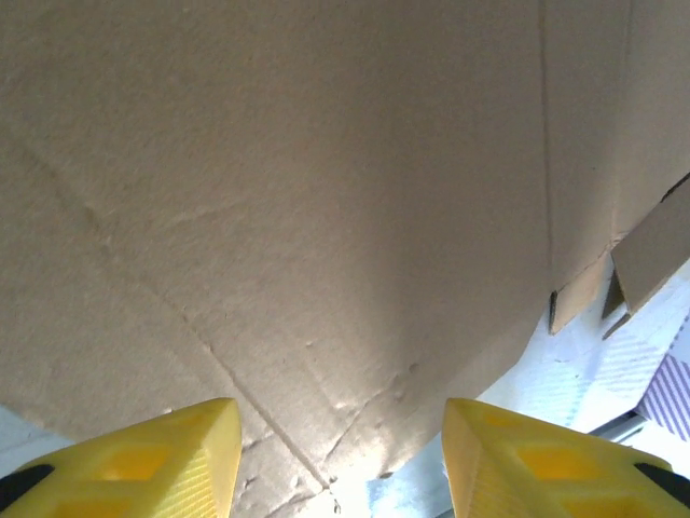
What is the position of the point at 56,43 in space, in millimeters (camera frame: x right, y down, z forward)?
(-59, -45, 87)

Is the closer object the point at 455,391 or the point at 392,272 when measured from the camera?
the point at 392,272

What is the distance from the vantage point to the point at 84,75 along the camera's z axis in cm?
9.2

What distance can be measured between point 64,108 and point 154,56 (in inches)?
0.91

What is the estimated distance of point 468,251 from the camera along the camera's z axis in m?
0.190

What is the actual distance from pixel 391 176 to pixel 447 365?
0.118 metres

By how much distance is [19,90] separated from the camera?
0.088 metres

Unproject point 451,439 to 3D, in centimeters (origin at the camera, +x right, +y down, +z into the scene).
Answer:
(2.3, 3.7, 8.7)

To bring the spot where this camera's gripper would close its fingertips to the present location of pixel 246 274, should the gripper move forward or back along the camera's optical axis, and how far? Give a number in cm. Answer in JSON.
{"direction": "forward", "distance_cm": 4.2}

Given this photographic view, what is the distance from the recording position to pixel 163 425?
76 millimetres

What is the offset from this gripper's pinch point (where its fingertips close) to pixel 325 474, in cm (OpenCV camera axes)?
(-0.8, 6.9, 11.2)

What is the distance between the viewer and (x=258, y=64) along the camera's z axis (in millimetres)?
110

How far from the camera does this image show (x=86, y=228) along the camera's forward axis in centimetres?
10.5

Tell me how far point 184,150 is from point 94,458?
74 millimetres

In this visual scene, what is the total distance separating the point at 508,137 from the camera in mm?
173

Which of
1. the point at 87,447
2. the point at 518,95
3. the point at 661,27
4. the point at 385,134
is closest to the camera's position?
the point at 87,447

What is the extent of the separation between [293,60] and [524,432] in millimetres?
104

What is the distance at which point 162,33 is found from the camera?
0.316 feet

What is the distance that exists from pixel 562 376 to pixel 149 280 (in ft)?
0.996

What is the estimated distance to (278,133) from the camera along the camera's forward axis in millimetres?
121

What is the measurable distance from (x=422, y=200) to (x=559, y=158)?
84 millimetres

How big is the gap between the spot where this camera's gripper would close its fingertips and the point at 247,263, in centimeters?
6.1

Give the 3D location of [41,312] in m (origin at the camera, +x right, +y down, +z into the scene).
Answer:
(-0.076, 0.013, 0.108)

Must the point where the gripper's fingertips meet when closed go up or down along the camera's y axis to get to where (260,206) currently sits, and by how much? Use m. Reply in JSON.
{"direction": "up", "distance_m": 0.051}

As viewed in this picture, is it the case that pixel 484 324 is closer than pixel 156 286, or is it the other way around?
pixel 156 286

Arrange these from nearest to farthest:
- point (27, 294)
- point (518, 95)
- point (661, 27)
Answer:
1. point (27, 294)
2. point (518, 95)
3. point (661, 27)

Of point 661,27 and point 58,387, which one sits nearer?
point 58,387
